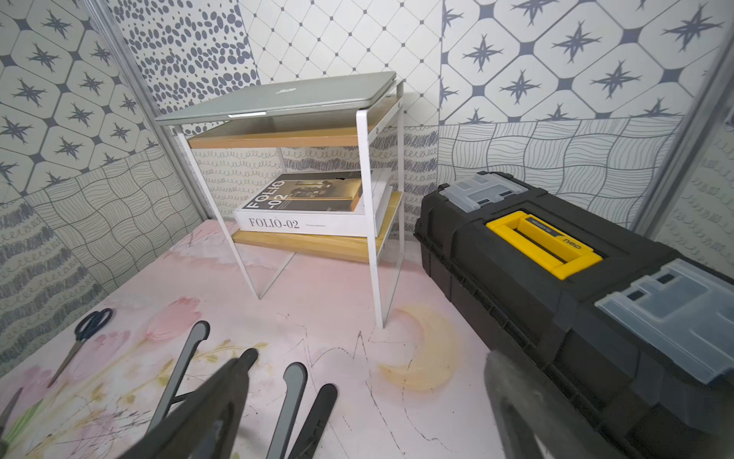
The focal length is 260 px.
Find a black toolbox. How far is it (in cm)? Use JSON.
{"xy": [656, 412], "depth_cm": 20.7}
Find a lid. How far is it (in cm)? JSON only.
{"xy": [485, 188], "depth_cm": 46.6}
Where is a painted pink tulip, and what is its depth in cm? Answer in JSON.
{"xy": [174, 321], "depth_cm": 56.0}
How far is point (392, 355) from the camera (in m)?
0.437
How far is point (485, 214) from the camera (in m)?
0.407
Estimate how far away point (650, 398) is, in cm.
20.6
